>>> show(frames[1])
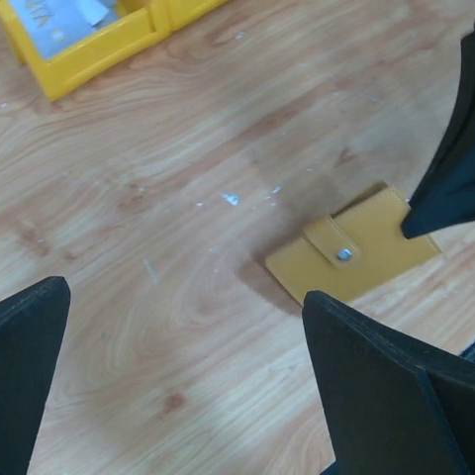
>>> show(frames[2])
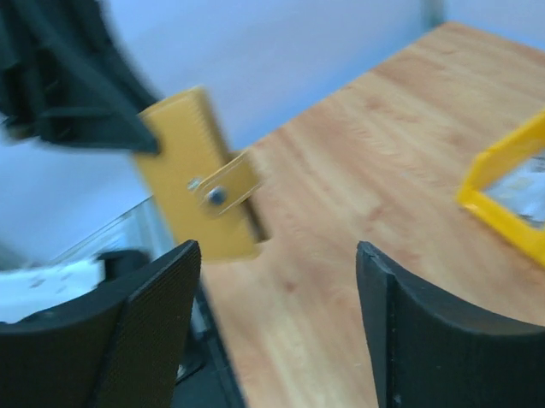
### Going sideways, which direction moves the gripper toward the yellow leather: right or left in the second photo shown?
left

